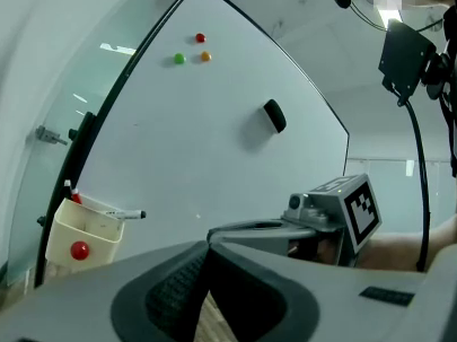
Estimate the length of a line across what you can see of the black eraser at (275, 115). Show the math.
True size ≈ 10.9 cm
Edges: (267, 100), (283, 129)
Size in pixels = √((283 - 267)² + (129 - 100)²) = 33 px
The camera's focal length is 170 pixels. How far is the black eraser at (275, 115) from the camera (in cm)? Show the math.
Depth = focal length · true size / size in pixels = 170 · 10.9 / 33 = 56.2 cm
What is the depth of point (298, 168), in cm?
63.6
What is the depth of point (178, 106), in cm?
41.0
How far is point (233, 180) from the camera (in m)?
0.484
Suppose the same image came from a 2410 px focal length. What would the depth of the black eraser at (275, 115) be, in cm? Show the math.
Depth = focal length · true size / size in pixels = 2410 · 10.9 / 33 = 796.0 cm
